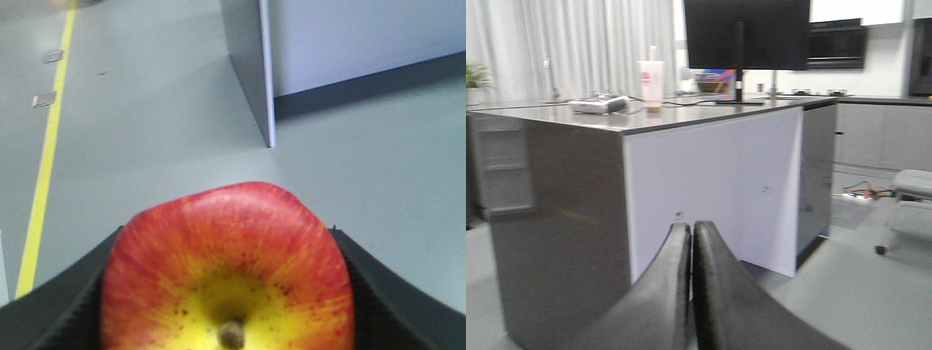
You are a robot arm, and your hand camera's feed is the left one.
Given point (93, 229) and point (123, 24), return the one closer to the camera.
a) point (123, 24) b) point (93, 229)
b) point (93, 229)
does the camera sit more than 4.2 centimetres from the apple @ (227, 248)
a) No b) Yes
b) Yes
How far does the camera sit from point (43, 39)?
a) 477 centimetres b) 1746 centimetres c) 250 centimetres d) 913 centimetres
c) 250 centimetres
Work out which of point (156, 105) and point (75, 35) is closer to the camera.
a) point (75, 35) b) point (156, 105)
b) point (156, 105)
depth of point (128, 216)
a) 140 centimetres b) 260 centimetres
a) 140 centimetres
